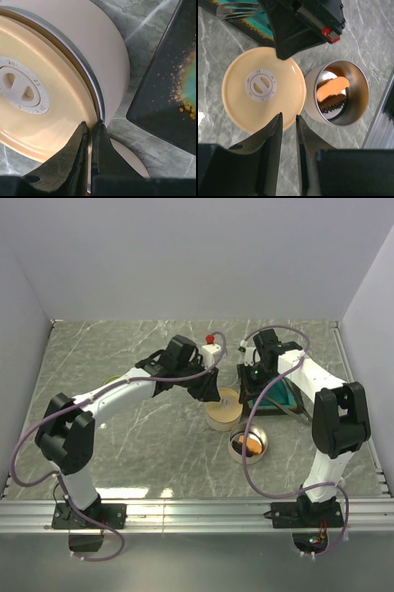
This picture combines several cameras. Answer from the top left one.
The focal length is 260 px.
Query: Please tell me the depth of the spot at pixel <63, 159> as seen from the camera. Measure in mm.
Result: 92 millimeters
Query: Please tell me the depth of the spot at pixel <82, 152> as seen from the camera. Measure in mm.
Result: 102 millimeters
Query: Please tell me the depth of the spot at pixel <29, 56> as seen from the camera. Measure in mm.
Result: 125 millimeters
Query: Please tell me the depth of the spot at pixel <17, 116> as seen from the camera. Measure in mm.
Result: 176 millimeters
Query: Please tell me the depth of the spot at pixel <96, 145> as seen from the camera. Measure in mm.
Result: 109 millimeters
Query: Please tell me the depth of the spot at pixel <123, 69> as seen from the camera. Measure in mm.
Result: 178 millimeters
